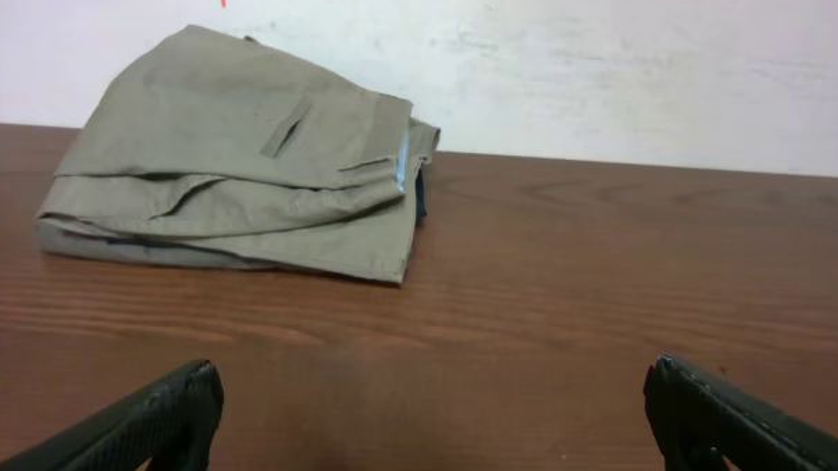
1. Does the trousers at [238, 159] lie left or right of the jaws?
left
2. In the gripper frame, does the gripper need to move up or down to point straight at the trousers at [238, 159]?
down
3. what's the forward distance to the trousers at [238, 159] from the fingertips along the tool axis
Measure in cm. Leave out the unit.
27.1
